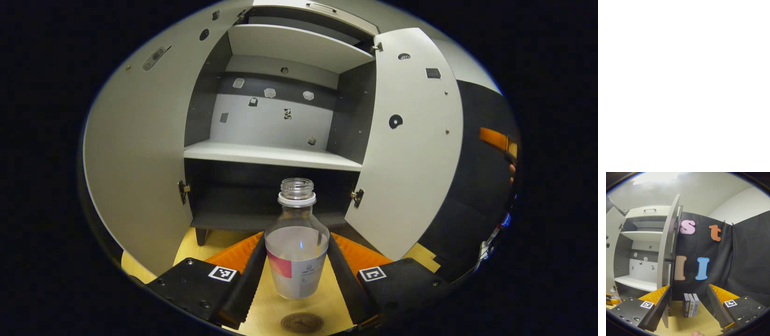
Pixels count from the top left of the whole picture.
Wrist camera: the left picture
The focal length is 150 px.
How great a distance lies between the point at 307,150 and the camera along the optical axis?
1.769ft

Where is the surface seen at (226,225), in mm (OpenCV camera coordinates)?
(-165, 145, 295)

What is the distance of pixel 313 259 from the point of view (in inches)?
4.01

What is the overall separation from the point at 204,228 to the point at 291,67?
68.9cm

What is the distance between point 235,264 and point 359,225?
0.350 metres

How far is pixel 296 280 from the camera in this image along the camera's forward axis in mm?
105

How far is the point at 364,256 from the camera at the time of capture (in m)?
0.089

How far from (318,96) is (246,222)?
582 millimetres

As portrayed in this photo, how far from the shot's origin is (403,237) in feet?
0.715

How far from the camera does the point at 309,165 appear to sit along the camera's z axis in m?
0.323

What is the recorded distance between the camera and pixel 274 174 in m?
0.556

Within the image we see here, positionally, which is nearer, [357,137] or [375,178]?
[375,178]

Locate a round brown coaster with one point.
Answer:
(302, 322)

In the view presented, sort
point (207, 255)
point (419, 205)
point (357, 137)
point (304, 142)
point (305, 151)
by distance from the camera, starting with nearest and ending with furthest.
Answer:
point (419, 205) → point (207, 255) → point (357, 137) → point (305, 151) → point (304, 142)

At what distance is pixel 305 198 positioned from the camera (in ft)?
0.355

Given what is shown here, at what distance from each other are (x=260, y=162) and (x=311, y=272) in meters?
0.239

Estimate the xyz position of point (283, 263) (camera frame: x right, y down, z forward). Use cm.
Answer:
(-1.2, 8.7, 10.0)

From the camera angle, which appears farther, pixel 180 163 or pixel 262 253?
pixel 180 163
